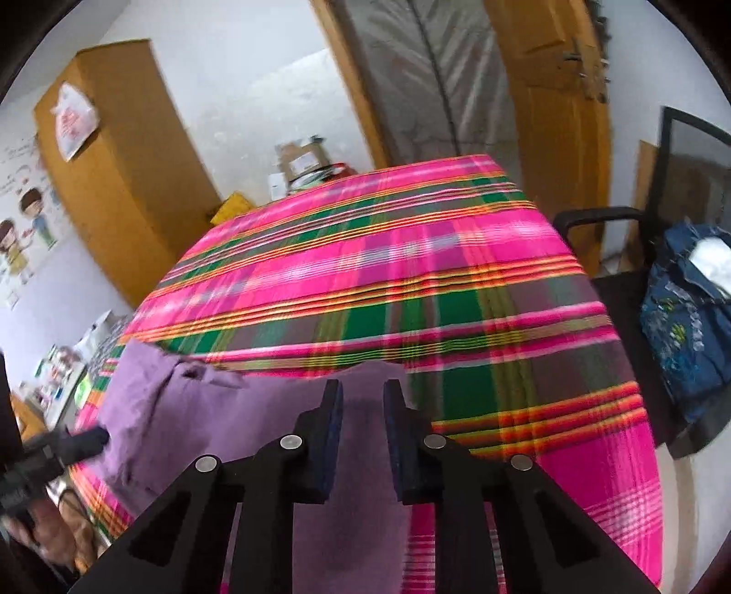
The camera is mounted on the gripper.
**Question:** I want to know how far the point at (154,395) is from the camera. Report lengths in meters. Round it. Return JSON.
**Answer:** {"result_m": 0.21}

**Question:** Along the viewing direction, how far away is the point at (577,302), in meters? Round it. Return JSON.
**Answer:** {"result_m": 0.18}

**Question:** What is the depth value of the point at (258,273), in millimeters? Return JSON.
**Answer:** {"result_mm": 374}

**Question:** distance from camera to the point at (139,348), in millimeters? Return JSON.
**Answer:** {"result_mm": 272}

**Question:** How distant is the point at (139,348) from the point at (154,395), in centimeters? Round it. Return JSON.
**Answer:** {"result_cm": 11}

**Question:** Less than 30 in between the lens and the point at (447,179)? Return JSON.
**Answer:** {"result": true}

